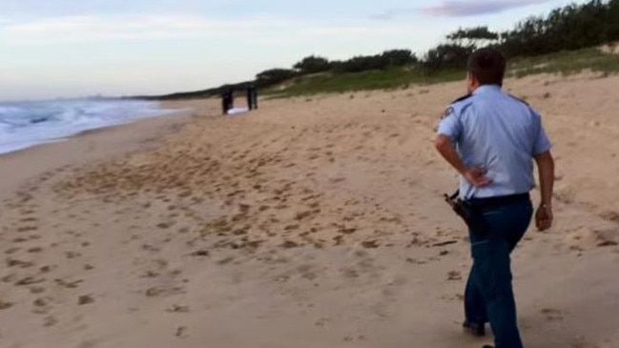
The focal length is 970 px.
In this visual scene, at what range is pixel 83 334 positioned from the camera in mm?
5730

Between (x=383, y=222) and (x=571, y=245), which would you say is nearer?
(x=571, y=245)

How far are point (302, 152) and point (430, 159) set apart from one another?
299 cm

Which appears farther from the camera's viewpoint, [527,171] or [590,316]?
[590,316]

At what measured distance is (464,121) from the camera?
433 cm

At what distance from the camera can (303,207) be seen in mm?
9742

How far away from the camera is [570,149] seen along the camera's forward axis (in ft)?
34.3

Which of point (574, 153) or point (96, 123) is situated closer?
point (574, 153)

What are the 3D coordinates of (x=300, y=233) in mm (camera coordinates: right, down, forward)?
(-75, 519, 8484)

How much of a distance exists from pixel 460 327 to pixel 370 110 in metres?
15.0

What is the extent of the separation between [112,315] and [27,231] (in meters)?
3.87

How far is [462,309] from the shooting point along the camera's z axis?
5664 millimetres

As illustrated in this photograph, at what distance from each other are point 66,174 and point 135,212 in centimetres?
549

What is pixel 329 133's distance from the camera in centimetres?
1589

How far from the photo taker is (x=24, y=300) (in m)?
6.70

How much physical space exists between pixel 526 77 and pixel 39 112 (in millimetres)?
41219

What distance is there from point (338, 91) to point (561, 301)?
116 ft

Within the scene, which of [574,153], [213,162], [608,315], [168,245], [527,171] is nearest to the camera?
[527,171]

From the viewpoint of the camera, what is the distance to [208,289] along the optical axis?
661 centimetres

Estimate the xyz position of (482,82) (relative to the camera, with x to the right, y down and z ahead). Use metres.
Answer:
(0.79, -0.42, 4.44)

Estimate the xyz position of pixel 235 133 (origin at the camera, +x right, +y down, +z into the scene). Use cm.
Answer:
(-166, -92, 2161)

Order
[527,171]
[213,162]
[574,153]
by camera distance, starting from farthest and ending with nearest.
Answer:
1. [213,162]
2. [574,153]
3. [527,171]

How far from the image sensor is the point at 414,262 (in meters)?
6.94
